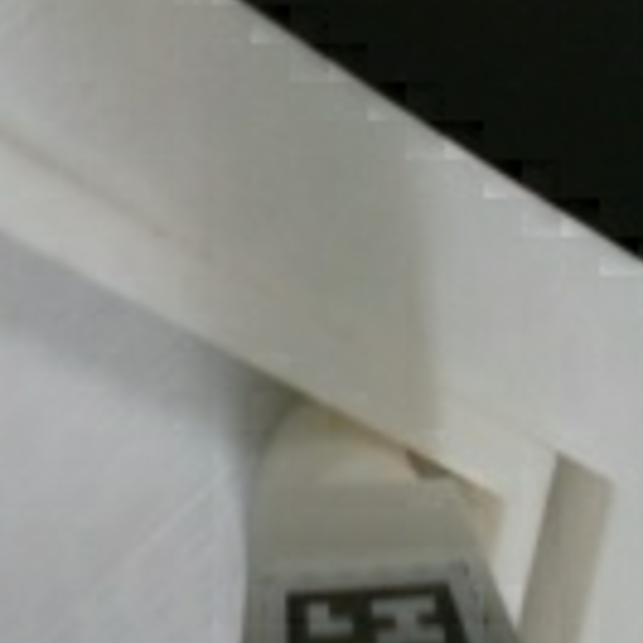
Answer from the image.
Depth comparison between the spot at pixel (616, 142) and the spot at pixel (287, 248): which is farther?
Answer: the spot at pixel (616, 142)
please estimate depth for the spot at pixel (621, 539)
Answer: 12.3 cm
Could you check if the spot at pixel (548, 476) is closer to the camera than 6 cm? True or false?
Answer: false
